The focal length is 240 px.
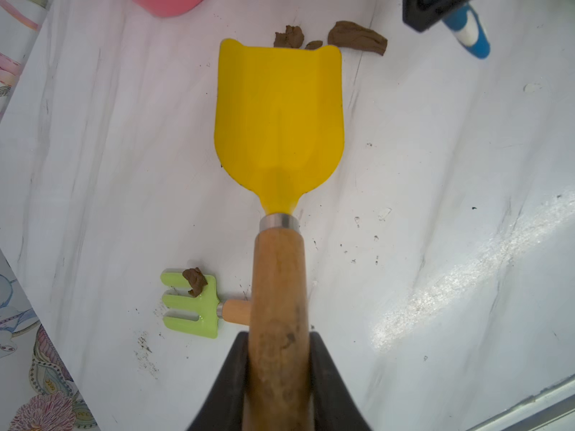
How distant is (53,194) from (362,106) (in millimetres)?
463

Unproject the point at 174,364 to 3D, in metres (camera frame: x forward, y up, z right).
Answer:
(0.319, -0.185, -0.151)

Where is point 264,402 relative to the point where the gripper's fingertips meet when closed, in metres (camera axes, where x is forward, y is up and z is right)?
(-0.026, -0.002, -0.003)

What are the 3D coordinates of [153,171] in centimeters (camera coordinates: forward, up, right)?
(30.3, 5.3, -17.2)

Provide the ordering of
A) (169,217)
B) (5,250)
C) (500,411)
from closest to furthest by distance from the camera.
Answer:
(500,411)
(169,217)
(5,250)

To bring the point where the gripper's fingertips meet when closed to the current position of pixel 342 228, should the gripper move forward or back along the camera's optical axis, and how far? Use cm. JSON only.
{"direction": "forward", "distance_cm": 14.4}

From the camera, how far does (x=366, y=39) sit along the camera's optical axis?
0.708 feet

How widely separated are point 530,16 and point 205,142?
0.299 metres

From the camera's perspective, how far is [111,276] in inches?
13.42

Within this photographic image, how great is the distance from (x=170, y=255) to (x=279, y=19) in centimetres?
28.2

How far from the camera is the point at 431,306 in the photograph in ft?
0.735

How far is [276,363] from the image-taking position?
73 millimetres

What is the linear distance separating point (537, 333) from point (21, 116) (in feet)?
2.306

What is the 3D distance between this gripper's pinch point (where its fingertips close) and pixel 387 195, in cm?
17.4

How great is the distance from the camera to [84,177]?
0.341 metres

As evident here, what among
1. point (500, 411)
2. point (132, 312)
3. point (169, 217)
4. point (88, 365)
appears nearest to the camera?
point (500, 411)

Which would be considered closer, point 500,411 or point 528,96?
point 528,96

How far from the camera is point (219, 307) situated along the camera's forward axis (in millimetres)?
271

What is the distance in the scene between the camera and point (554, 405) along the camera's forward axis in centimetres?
20.5

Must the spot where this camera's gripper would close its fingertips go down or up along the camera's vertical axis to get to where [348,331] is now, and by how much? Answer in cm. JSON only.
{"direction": "down", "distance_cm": 6.0}

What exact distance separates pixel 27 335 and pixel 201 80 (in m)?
0.537

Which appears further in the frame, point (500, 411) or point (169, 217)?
point (169, 217)

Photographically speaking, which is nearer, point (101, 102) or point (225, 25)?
point (225, 25)

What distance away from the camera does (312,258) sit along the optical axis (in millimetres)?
252

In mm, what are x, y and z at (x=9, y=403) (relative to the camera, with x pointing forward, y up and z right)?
(367, -276, -436)

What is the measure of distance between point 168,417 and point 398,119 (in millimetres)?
444

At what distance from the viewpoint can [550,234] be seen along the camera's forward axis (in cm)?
19.5
